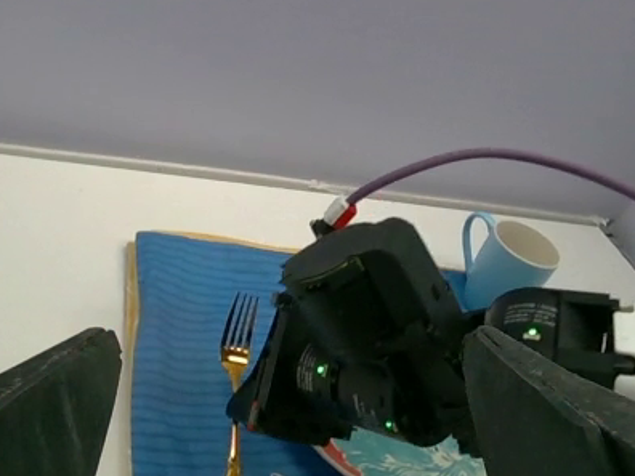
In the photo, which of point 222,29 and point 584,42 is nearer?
point 222,29

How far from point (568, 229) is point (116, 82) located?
2.266ft

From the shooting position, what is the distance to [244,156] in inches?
31.62

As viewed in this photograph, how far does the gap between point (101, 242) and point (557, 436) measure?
0.59m

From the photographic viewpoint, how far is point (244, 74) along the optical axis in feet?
2.40

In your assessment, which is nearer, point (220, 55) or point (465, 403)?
point (465, 403)

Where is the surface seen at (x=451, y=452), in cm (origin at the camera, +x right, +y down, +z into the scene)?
(11.8, 18.9, 54.3)

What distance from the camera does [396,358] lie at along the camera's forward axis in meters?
0.32

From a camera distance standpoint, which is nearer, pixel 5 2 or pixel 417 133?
pixel 5 2

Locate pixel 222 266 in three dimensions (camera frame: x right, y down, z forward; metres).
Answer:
(-0.097, 0.030, 0.638)

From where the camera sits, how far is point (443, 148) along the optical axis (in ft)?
2.86

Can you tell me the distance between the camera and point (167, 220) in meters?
0.69

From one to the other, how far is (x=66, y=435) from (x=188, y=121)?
0.67 m

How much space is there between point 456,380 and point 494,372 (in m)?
0.20

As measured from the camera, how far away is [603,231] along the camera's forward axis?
3.421 feet

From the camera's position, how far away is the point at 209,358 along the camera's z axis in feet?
1.80

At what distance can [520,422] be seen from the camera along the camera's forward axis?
0.11 metres

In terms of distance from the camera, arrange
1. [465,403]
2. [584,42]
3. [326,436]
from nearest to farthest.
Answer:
[465,403] → [326,436] → [584,42]

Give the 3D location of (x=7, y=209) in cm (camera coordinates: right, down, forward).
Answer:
(-30.8, -2.8, 62.1)

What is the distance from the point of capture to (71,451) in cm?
11.9

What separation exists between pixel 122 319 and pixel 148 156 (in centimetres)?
27.7

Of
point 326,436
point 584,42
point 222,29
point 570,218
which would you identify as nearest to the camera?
point 326,436

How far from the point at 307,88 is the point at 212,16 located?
0.14 metres
